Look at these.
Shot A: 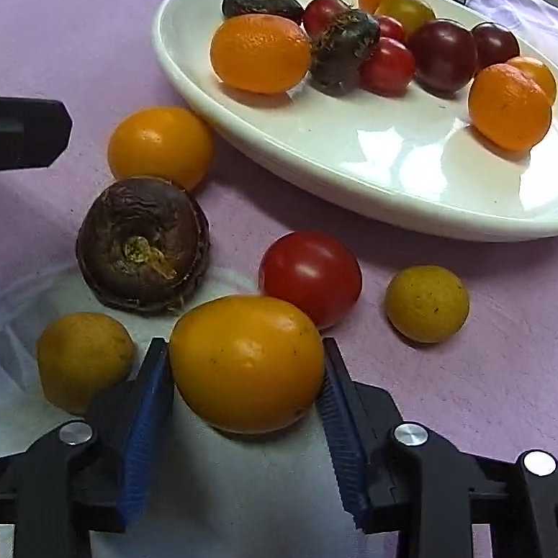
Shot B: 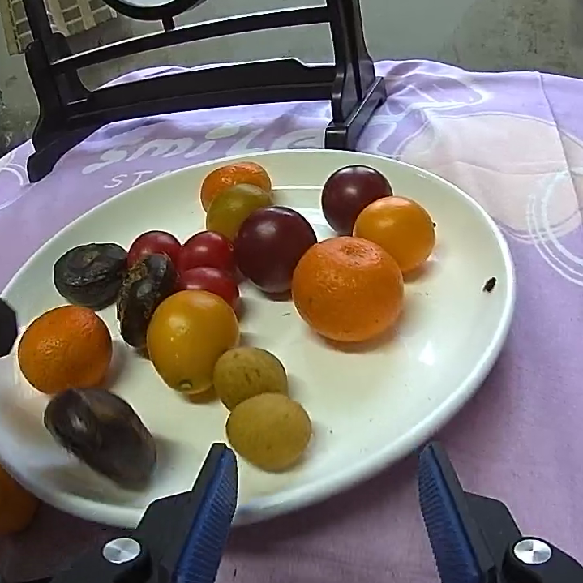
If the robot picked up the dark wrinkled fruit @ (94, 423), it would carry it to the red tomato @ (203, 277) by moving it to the right in the frame.
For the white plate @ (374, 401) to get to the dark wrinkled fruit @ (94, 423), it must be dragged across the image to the left.
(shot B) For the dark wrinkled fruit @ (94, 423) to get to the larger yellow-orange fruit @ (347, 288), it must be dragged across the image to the right.
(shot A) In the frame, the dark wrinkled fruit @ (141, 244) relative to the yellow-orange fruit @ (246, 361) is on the left.
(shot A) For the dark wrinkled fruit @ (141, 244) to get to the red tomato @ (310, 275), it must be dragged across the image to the right.
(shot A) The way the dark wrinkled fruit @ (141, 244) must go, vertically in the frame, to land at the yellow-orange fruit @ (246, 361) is down.
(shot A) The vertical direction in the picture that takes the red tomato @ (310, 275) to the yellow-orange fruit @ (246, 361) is down.
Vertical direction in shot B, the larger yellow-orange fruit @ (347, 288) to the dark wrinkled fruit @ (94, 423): down.
